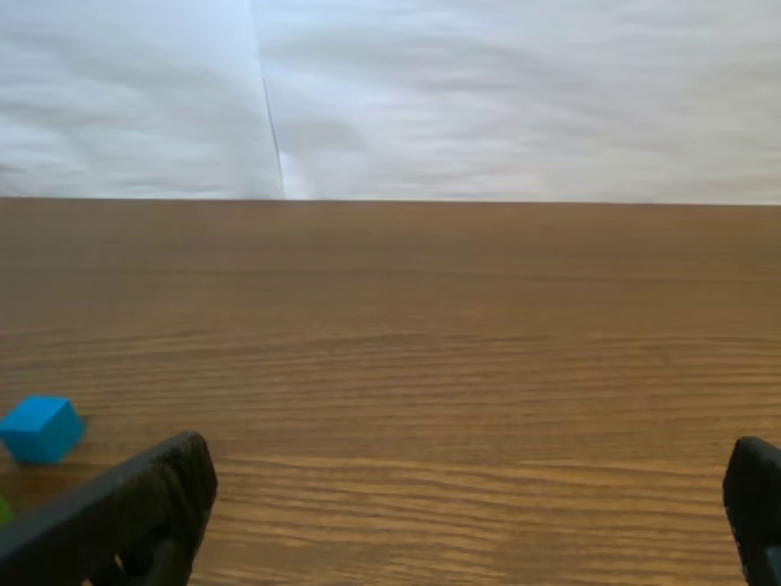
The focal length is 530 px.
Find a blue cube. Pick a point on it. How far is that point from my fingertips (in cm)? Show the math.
Where the fingertips would meet: at (467, 462), depth ≈ 9.9 cm
Blue cube: at (38, 428), depth ≈ 29.9 cm
Ahead = object depth − fingertip depth = 29.9 − 9.9 = 20.0 cm
Right of the fingertips ≈ -24.3 cm
Down from the fingertips ≈ 4.3 cm
Distance = √(ahead² + right² + down²) = √(20.0² + (-24.3)² + 4.3²) = 31.8 cm
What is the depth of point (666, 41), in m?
0.53
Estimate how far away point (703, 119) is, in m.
0.57
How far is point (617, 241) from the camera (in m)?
0.55
